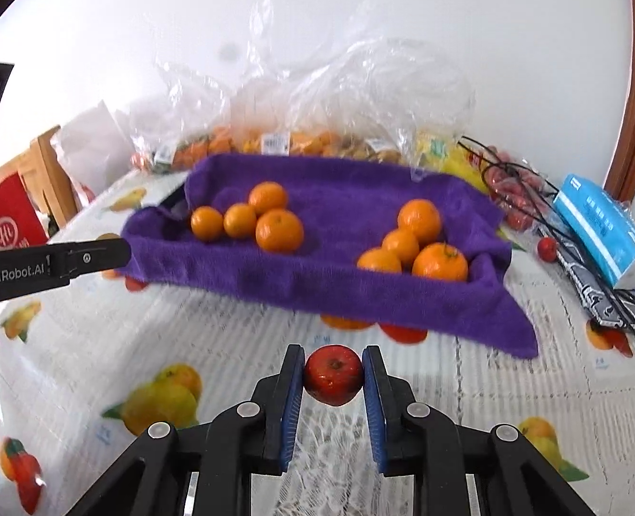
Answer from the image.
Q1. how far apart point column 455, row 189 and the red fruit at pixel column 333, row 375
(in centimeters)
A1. Close to 28.7 centimeters.

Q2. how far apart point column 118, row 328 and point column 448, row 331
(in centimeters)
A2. Close to 26.4 centimeters.

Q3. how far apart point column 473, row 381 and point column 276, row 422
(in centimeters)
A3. Close to 15.4 centimeters.

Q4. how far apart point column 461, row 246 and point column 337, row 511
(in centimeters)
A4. Close to 22.7 centimeters.

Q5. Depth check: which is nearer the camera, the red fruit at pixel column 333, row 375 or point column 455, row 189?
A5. Should be the red fruit at pixel column 333, row 375.

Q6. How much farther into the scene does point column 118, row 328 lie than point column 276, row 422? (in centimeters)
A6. Point column 118, row 328 sits 13.0 centimeters further back.

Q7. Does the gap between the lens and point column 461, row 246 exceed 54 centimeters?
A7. No.

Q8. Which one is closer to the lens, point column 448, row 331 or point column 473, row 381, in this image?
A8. Point column 473, row 381 is the nearer one.

